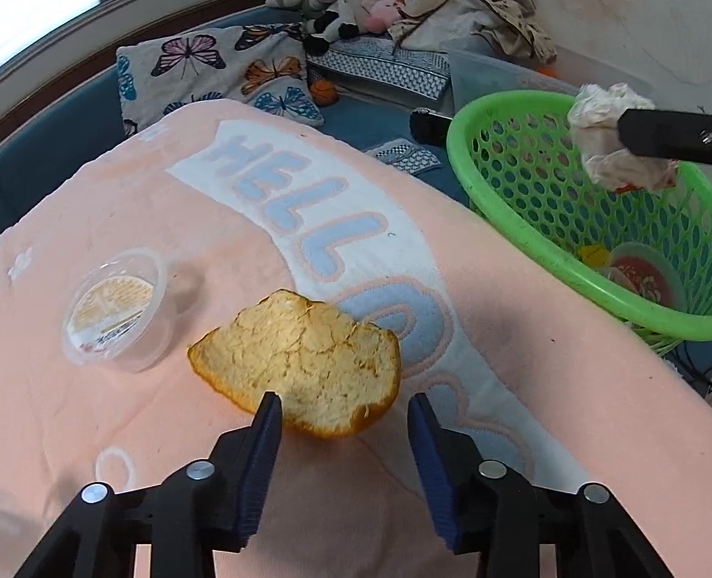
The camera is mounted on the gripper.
For this image, determine the depth of point <518, 22>. Give it in m. That's 0.618 meters.
For this image, determine the depth of point <463, 500>. Give it in m. That's 0.068 meters.
For this image, determine the depth of point <445, 105>. Give it in m. That's 0.786 meters.
For this image, determine the depth of point <556, 150>. Give it in m. That's 0.318 meters.
For this image, determine the depth of point <50, 437>. Give it in m. That's 0.134 meters.
For this image, determine the depth of point <513, 95>. Give it in m. That's 0.279 meters.
